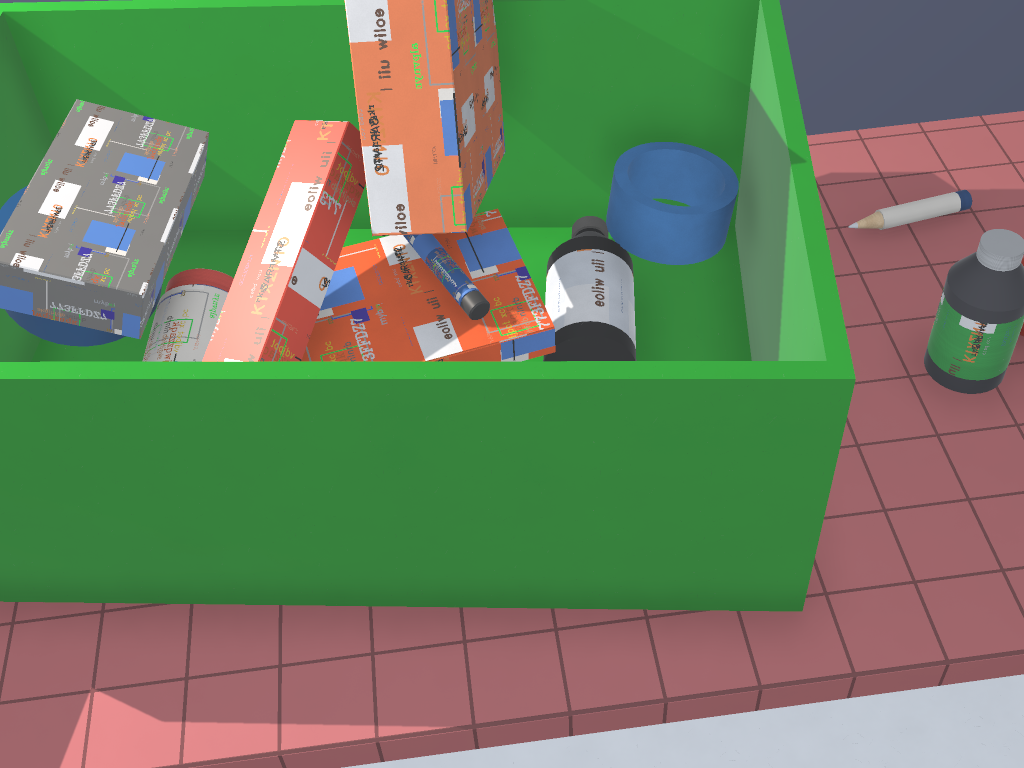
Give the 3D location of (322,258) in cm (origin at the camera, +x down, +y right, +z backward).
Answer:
(-7.8, -11.7, -75.4)

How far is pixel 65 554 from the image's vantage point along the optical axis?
0.783 m

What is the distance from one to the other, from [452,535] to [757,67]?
1.405 ft

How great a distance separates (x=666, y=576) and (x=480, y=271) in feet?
0.763

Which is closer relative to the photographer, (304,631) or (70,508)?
(70,508)

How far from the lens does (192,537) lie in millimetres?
762

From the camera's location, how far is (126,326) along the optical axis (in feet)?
2.495

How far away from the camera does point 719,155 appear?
100.2cm

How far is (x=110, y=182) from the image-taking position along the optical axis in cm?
80.4

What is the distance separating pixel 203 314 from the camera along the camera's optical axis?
0.856 metres

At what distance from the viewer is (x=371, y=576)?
2.576 ft

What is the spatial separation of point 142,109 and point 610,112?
0.380m

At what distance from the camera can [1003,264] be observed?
840 millimetres

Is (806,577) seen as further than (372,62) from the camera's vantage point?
Yes

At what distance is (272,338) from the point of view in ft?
2.382

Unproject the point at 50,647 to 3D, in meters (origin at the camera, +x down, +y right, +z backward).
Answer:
(0.173, -0.303, -0.801)

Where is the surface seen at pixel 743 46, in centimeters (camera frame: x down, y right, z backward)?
(-25.7, 17.6, -92.7)

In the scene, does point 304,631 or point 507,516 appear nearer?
point 507,516

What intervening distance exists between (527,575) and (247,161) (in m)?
0.462

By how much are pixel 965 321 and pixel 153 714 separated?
0.612 metres

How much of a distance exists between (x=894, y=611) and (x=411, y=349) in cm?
35.4
